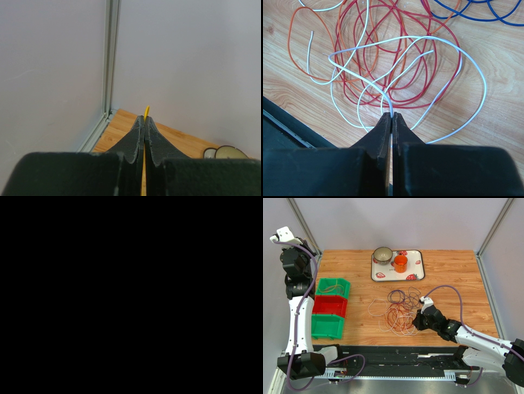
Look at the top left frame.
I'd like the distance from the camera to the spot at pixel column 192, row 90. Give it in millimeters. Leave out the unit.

560

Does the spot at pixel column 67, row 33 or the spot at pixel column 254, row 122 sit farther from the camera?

spot at pixel column 254, row 122

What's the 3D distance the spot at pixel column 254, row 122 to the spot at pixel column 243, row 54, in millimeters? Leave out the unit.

249

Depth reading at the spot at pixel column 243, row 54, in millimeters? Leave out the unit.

437

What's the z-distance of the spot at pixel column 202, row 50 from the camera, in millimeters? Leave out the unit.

469

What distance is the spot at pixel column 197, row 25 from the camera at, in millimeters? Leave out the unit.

436

